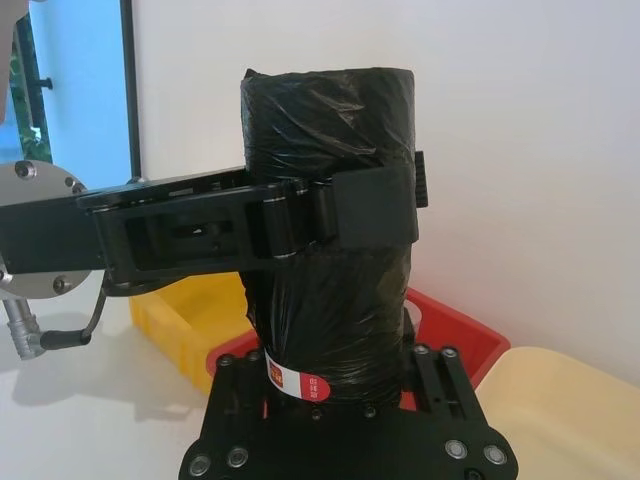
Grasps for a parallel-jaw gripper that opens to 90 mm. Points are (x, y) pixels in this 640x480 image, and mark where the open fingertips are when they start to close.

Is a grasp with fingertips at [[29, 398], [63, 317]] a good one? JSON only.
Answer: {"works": true}

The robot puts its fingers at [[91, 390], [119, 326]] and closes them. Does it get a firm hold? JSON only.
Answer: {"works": false, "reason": "blocked"}

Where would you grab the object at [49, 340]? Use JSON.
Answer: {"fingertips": [[13, 405], [80, 312]]}

